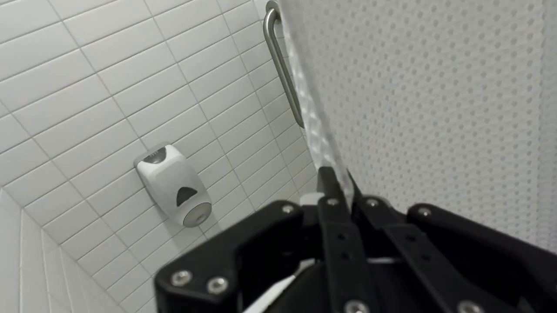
> how far is it the soap dispenser near (174, 186) to the grab bar near (283, 69)
I need it in cm. Reply in plain English.
A straight line from the soap dispenser to the grab bar would be 58.0 cm long.
> Length of the soap dispenser, in cm? Reply in plain English.
Judging from the image, the soap dispenser is about 30.9 cm long.
> Would you mind estimating how wide the soap dispenser is, in cm? Reply in plain English.
Width-wise, the soap dispenser comes in at 16.1 cm.
